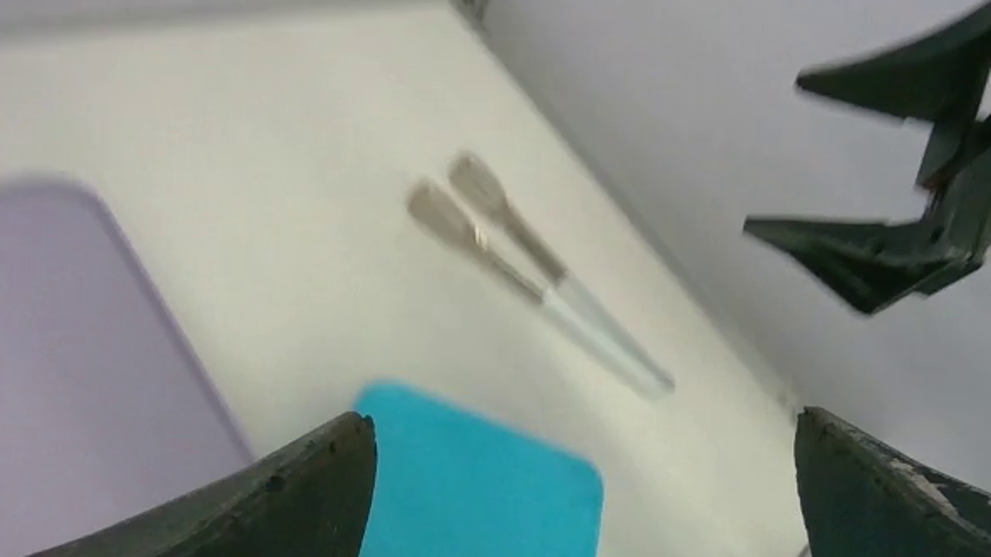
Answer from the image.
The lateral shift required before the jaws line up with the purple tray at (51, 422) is 31.3 centimetres to the left.
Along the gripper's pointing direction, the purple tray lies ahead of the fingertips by 14.7 centimetres.
